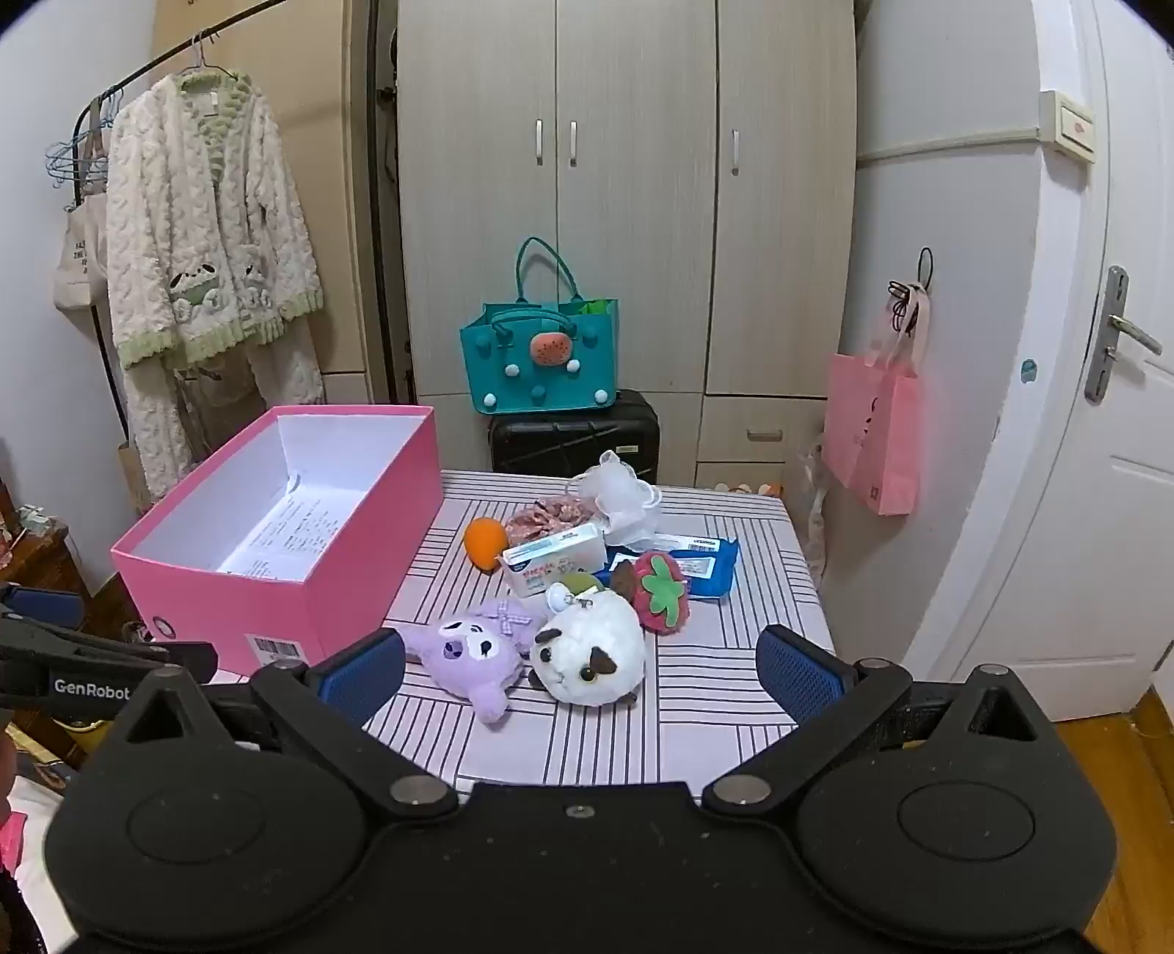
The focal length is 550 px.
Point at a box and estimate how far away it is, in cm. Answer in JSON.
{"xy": [544, 561], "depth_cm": 44.9}
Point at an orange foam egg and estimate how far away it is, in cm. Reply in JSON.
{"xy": [486, 538], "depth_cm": 48.4}
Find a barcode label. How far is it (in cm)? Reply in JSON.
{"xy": [266, 647], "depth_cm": 33.6}
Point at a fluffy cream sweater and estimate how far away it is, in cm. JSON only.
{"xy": [210, 256], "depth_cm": 83.2}
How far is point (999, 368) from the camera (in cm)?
62.2
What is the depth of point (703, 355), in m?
1.245
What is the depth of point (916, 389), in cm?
81.3
